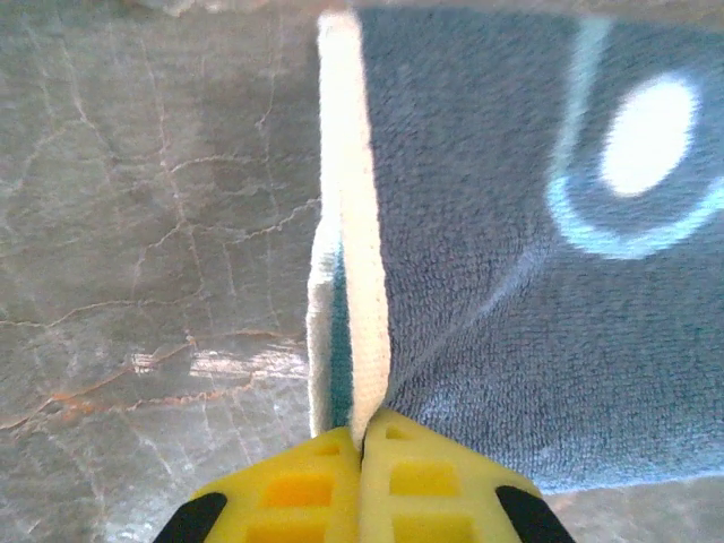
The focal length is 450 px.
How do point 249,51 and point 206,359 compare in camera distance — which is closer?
point 249,51

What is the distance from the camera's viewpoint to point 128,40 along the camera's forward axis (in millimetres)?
93

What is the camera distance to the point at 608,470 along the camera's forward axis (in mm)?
137

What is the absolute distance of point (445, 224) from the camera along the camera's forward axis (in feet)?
0.374

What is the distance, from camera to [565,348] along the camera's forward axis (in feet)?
0.412

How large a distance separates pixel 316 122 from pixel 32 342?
3.46 inches

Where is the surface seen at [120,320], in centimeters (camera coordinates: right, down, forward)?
(-5.9, 1.2, 11.1)

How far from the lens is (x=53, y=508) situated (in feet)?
0.404

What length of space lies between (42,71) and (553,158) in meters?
0.120

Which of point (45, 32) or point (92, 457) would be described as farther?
point (92, 457)

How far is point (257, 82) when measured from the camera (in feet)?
0.330

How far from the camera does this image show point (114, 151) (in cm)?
9.9

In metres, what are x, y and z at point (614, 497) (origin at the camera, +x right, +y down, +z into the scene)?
(0.097, 0.084, 0.166)

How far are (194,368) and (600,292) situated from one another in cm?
11.4

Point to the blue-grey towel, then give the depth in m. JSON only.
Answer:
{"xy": [543, 306], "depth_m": 0.123}

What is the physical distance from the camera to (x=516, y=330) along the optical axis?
4.84 inches

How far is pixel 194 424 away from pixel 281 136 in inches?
3.22
